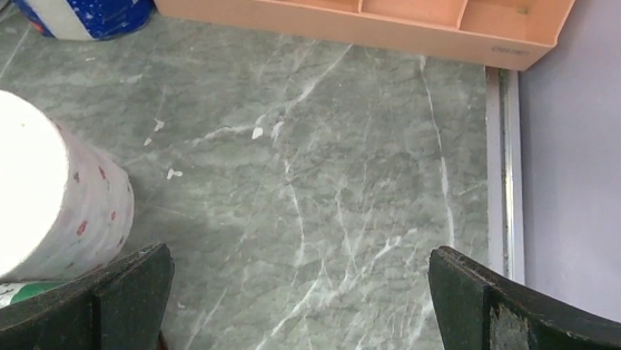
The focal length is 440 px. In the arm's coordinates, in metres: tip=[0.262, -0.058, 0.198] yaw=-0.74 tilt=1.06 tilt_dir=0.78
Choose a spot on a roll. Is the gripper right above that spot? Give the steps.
Roll: at (42, 202)
Where the gripper would land: (289, 266)
Gap right in the picture ≈ -0.127 m
Gap up in the picture ≈ 0.026 m
Picture right, in the arm's axes = (cos(yaw), sin(yaw)) = (cos(-0.74), sin(-0.74)) = (0.738, -0.674)
Picture up, in the arm's axes = (-sin(yaw), cos(yaw)) = (0.674, 0.738)
Move = gap right · picture right + gap up · picture up = -0.127 · (0.738, -0.674) + 0.026 · (0.674, 0.738) = (-0.076, 0.105) m
New position = tip + move = (0.262, -0.058) + (-0.076, 0.105) = (0.186, 0.047) m
Length of the move = √((-0.076)² + 0.105²) = 0.130 m
Lined up (within 0.02 m)? 0.130 ≥ 0.02, so no
